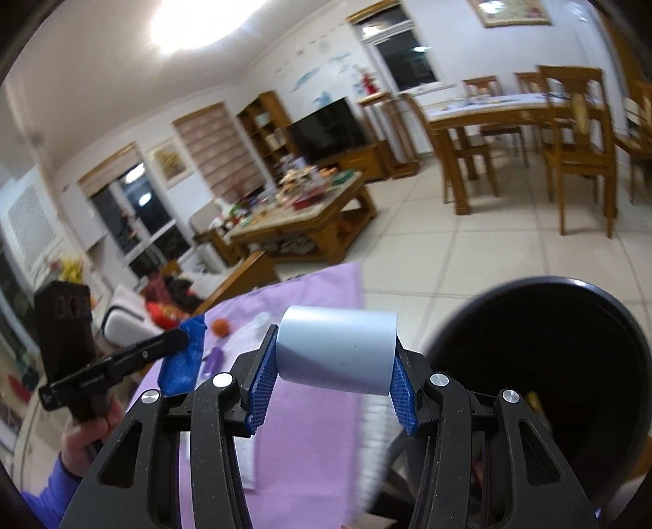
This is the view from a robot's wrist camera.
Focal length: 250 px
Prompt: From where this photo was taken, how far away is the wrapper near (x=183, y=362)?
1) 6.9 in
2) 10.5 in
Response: 1)

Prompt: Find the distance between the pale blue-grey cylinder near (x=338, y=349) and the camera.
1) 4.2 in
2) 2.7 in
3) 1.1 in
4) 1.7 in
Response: 1)

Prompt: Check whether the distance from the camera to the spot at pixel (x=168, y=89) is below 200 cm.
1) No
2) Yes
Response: 1)

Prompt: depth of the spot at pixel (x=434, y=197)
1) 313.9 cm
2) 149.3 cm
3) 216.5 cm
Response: 3)

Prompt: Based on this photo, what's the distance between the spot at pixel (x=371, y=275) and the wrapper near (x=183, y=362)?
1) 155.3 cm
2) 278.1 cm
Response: 1)

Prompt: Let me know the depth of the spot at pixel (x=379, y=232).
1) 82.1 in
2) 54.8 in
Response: 1)

